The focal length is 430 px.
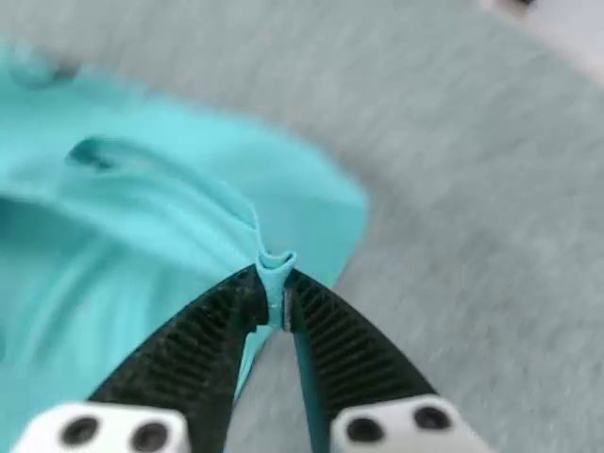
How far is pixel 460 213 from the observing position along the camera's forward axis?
12.06 inches

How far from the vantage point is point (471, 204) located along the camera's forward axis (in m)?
0.308

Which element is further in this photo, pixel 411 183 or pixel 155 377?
pixel 411 183

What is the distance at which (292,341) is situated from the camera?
27.7 cm

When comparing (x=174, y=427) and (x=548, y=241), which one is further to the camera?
(x=548, y=241)

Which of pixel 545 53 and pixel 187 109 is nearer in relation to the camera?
pixel 187 109

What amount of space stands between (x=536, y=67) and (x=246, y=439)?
0.332 meters

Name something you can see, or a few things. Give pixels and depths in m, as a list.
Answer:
- teal shirt (142, 246): 0.245 m

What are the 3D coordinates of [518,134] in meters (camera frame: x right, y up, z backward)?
(0.163, 0.064, -0.317)

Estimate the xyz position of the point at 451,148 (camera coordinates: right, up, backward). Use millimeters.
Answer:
(109, 51, -304)

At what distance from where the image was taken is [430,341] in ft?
0.991

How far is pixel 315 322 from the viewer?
108mm

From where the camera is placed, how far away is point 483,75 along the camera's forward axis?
1.014 ft

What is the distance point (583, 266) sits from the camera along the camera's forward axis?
13.08 inches

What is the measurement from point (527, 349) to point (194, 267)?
0.252m

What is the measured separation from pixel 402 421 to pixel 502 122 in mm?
293

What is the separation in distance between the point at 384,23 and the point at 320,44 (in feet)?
0.160

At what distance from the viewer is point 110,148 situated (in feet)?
0.779
